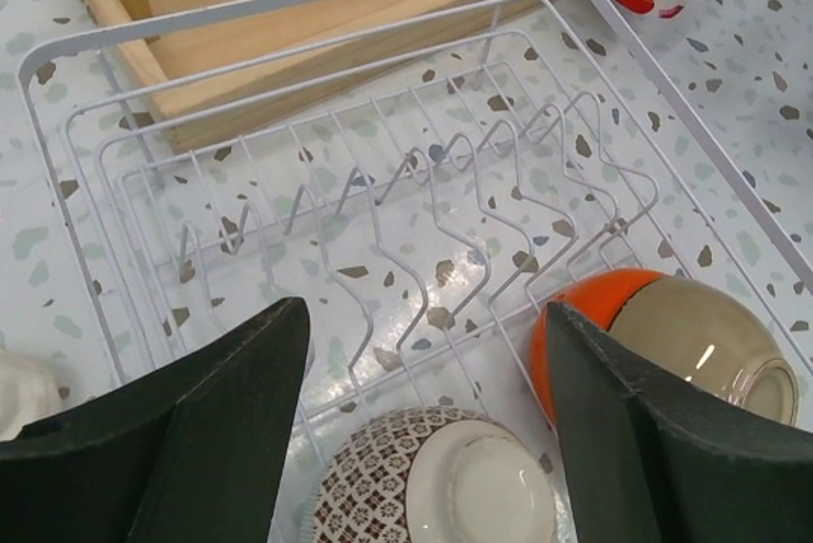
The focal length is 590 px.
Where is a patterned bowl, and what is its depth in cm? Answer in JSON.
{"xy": [429, 490], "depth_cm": 22.8}
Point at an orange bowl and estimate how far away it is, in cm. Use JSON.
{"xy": [597, 295], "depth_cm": 30.9}
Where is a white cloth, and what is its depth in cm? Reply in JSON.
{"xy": [11, 389], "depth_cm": 27.4}
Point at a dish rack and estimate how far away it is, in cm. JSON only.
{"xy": [490, 174], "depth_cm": 42.0}
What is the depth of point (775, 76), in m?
0.534
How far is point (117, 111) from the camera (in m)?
0.381
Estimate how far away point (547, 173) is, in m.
0.432
